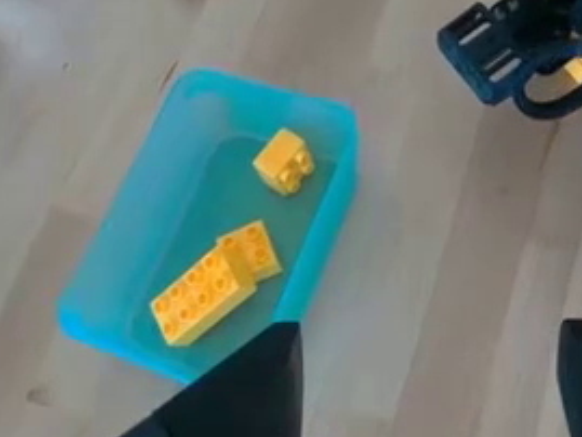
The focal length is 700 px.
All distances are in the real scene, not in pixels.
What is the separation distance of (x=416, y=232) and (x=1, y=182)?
1.033ft

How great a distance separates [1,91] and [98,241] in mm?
221

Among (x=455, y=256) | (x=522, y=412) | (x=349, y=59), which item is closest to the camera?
(x=522, y=412)

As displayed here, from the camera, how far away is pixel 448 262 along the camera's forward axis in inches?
17.55

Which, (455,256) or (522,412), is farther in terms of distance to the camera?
(455,256)

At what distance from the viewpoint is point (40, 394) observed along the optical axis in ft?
1.57

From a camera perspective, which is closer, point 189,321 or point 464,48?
point 464,48

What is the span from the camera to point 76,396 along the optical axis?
0.47 meters

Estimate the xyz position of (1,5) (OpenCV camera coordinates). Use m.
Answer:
(-0.242, -0.180, 0.627)

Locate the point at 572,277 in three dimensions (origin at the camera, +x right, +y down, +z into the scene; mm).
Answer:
(176, 37, 422)

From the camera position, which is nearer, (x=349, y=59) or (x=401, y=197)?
(x=401, y=197)

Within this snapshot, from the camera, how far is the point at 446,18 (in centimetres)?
51.9

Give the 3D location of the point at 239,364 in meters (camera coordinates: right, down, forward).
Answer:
(-0.006, 0.019, 0.091)

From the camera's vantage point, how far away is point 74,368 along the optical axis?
18.89 inches

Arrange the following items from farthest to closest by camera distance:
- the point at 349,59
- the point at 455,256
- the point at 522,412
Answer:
1. the point at 349,59
2. the point at 455,256
3. the point at 522,412

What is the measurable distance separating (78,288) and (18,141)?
7.37 inches

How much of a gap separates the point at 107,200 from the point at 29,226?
6.1cm

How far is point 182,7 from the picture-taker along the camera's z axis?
22.86 inches

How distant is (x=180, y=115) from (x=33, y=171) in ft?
0.48

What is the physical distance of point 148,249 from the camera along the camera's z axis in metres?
0.48

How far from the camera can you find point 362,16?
538 millimetres

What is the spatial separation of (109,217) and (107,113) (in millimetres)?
143

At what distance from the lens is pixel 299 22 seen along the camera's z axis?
0.55 meters
